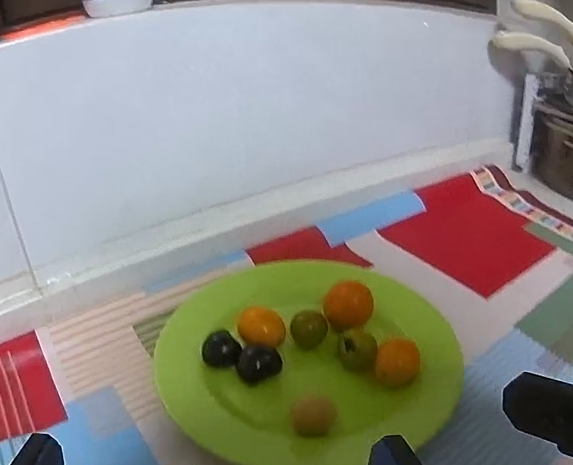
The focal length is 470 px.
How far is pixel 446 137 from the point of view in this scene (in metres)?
0.602

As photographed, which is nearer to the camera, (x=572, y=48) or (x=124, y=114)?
(x=124, y=114)

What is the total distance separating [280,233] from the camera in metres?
0.461

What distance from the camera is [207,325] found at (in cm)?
34.4

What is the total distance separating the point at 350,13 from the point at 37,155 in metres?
0.324

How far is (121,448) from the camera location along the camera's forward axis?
0.837ft

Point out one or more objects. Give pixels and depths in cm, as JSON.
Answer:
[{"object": "green plate", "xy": [434, 378], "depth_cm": 29.3}]

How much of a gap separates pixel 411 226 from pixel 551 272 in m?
0.165

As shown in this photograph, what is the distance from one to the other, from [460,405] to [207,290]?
216 millimetres

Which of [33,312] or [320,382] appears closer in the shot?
[320,382]

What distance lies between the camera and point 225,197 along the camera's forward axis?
430mm

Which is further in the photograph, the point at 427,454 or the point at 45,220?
the point at 45,220

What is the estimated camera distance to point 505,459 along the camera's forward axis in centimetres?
24.7

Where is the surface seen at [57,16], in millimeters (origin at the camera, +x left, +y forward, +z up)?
(182, 332, 194)

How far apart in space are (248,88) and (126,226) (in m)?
0.162

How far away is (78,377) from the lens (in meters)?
0.310

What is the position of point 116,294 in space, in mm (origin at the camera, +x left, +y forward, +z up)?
(144, 373, -50)

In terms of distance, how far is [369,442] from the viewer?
0.249m
